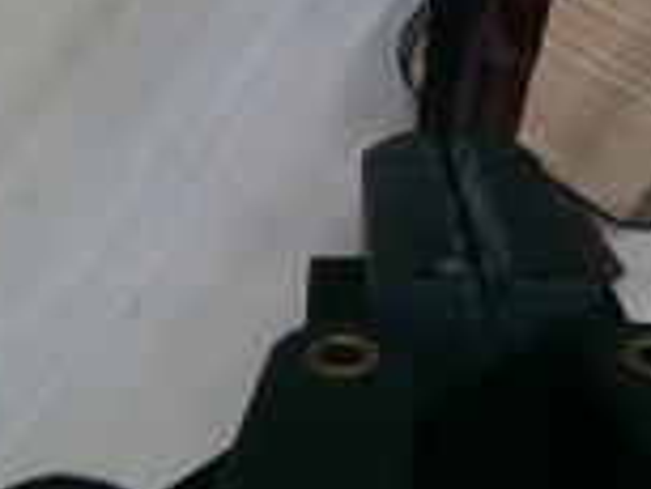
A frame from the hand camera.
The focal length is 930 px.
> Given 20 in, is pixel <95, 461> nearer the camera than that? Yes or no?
yes
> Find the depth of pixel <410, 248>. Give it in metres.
0.087
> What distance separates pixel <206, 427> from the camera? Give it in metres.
0.300
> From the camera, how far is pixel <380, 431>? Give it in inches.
2.6
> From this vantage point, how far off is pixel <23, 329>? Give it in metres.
0.308
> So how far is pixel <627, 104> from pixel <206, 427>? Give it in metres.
0.168
